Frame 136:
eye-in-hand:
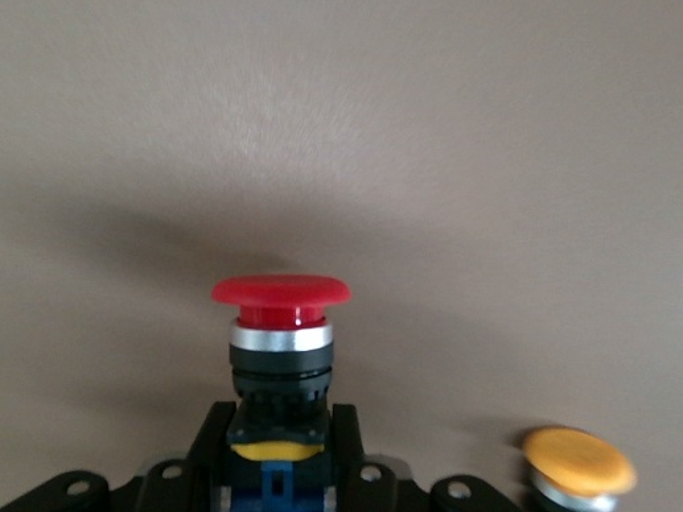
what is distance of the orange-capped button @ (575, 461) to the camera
210 mm.

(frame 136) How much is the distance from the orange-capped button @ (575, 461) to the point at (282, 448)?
143 mm.

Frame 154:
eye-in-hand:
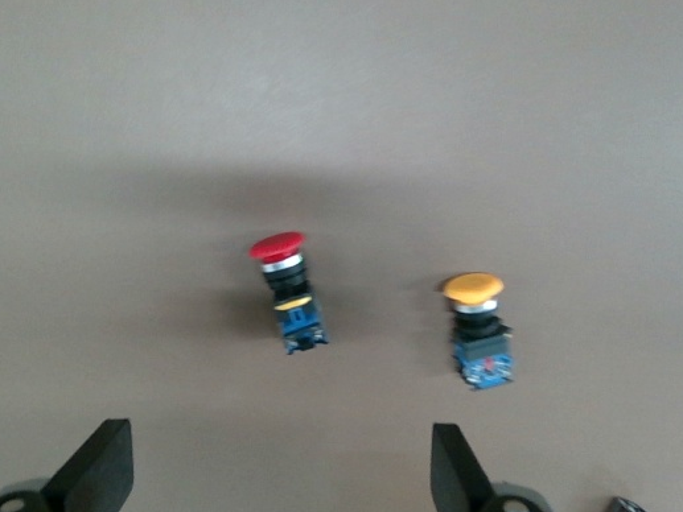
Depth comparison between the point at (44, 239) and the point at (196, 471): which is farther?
The point at (196, 471).

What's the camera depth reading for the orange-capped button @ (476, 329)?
369 mm.

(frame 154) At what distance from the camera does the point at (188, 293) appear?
364 mm.

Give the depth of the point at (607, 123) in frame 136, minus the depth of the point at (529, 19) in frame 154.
-137 mm.

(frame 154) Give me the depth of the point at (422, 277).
382 mm.

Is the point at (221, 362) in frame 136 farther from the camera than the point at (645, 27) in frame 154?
Nope.

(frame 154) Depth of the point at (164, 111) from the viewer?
333 mm.

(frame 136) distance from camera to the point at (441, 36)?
196 mm.

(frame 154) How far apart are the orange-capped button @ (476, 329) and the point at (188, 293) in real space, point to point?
208 mm.

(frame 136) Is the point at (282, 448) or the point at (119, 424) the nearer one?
The point at (282, 448).

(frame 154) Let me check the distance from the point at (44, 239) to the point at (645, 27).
441 mm.

